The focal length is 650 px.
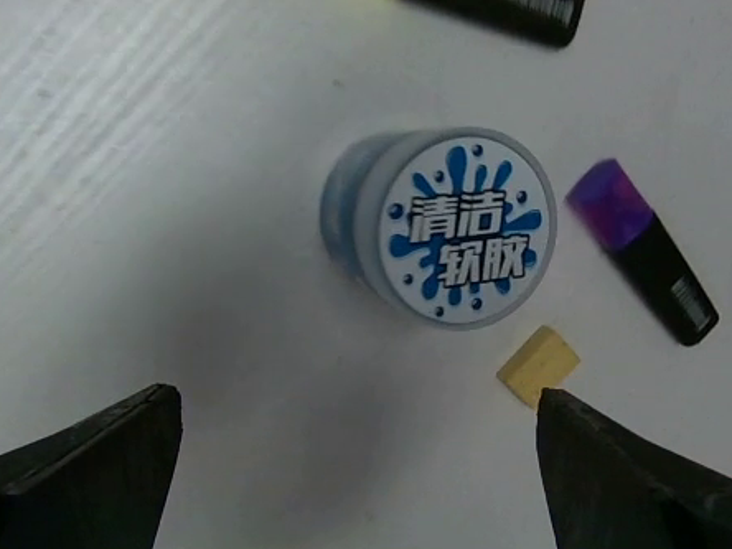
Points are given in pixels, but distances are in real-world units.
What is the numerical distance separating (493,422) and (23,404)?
19.8cm

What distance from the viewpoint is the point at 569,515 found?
11.8cm

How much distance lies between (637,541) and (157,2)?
0.221 meters

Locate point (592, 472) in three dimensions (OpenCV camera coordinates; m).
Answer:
(0.038, 0.033, 0.106)

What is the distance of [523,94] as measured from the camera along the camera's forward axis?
0.273 m

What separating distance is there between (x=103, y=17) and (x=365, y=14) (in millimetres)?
92

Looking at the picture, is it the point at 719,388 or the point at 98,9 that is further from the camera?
the point at 719,388

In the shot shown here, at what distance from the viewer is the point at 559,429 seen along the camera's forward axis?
12.6cm

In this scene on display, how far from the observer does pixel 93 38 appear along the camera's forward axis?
226mm

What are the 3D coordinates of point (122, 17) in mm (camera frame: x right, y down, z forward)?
(-82, -87, 227)

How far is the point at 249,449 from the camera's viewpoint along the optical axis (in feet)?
0.879

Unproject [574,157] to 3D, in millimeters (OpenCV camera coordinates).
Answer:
(91, -51, 285)

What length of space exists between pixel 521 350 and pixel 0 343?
0.212m

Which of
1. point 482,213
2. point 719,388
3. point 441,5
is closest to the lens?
point 482,213

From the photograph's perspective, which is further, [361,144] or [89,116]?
[361,144]

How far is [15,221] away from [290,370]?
0.114m

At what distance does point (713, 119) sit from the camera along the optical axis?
0.990ft

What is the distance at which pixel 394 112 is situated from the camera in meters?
0.259

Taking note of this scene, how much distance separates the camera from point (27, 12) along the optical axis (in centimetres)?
21.9

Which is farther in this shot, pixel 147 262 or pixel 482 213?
pixel 147 262

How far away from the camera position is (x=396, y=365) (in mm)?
280

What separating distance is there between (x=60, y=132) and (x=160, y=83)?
0.038 meters

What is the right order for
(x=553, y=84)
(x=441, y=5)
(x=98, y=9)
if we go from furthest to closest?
(x=553, y=84), (x=441, y=5), (x=98, y=9)
